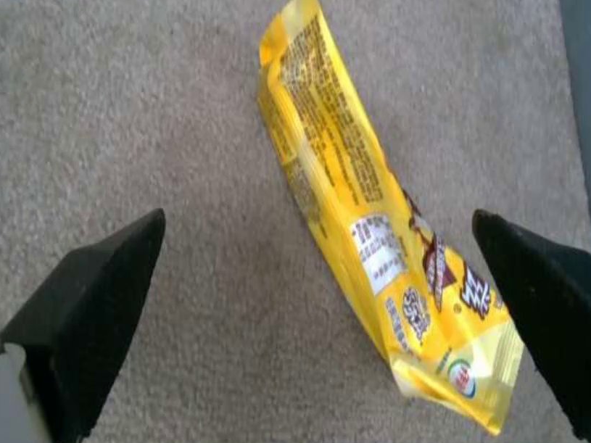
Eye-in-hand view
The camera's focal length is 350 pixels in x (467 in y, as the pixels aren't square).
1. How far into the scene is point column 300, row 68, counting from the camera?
153 mm
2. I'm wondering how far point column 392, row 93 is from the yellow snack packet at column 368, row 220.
89 mm
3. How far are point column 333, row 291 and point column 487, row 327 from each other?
87 mm
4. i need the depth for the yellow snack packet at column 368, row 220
183 mm
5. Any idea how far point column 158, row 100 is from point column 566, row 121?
353 mm
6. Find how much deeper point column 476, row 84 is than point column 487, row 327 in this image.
83 mm
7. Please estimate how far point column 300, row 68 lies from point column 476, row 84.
191 mm
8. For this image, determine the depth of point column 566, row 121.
326 mm
